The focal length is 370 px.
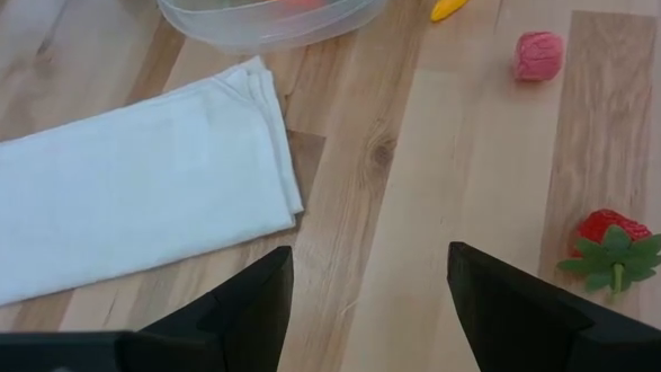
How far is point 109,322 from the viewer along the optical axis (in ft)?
0.756

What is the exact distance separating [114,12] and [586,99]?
0.364 m

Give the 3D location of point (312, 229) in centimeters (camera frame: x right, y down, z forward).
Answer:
(-1.1, 2.7, 22.4)

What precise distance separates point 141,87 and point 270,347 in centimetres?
26.4

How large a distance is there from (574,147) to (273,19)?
19.4 cm

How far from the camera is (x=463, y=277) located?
0.308 feet

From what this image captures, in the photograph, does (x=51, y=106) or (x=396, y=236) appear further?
(x=51, y=106)

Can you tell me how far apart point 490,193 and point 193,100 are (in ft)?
0.667

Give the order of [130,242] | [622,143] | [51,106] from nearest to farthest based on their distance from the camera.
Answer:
[622,143]
[130,242]
[51,106]

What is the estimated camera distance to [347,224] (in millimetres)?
221

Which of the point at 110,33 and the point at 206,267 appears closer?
the point at 206,267

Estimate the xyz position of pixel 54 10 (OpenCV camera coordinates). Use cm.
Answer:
(-24.4, -15.5, 32.7)

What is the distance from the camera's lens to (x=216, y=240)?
22.3 cm

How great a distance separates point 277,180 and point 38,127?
8.47 inches

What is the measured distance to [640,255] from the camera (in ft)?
0.529

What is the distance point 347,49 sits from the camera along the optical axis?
259 mm

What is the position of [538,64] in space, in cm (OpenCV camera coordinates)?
(11.9, -6.9, 20.8)

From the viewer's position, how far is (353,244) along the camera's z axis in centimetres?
21.7

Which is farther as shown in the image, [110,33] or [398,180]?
[110,33]

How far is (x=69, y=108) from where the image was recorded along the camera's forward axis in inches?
11.44

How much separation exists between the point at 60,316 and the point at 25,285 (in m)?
0.032

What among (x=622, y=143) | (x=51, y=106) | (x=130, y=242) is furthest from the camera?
(x=51, y=106)

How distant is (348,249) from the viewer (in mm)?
216
